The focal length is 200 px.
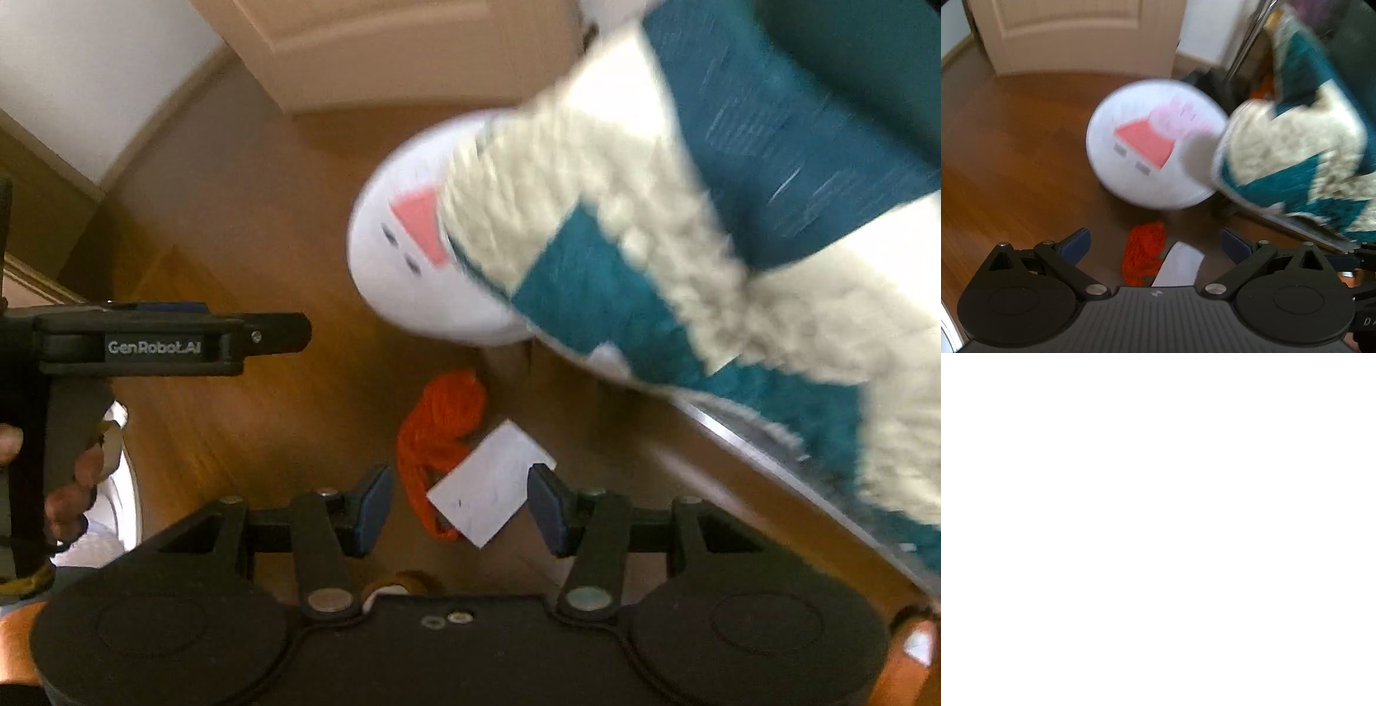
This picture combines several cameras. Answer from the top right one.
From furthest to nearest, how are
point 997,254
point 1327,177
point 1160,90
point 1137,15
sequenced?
point 1137,15
point 1160,90
point 1327,177
point 997,254

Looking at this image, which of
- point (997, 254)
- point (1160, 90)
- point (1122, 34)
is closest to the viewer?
point (997, 254)

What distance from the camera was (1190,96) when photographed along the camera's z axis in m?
0.392

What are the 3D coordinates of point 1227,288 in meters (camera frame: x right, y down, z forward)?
(0.023, 0.036, 0.057)

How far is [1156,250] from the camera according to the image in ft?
1.345

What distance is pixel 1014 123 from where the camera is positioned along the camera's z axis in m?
0.517

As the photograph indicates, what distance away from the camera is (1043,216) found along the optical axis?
0.425 metres

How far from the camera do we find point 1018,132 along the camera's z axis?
1.661 feet

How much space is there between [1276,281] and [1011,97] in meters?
0.832

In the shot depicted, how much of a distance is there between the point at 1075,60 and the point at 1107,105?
1.333ft

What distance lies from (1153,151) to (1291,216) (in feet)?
1.112

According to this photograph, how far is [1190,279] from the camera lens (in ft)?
1.303

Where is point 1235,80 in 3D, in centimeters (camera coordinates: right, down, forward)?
(25.7, -32.8, 58.4)

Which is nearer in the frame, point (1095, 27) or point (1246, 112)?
point (1246, 112)

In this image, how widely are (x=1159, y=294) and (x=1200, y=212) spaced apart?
1.436ft

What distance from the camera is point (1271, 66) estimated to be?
0.537m

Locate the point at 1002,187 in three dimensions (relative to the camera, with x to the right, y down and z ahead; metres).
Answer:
(-0.420, 0.023, 0.434)

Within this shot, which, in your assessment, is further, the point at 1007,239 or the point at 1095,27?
the point at 1095,27

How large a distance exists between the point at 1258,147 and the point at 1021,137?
1.979 feet

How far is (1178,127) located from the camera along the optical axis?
13.81 inches

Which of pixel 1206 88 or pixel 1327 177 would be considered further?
pixel 1206 88

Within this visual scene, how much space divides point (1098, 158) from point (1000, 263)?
0.252m

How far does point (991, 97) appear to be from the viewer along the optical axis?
55.1 centimetres
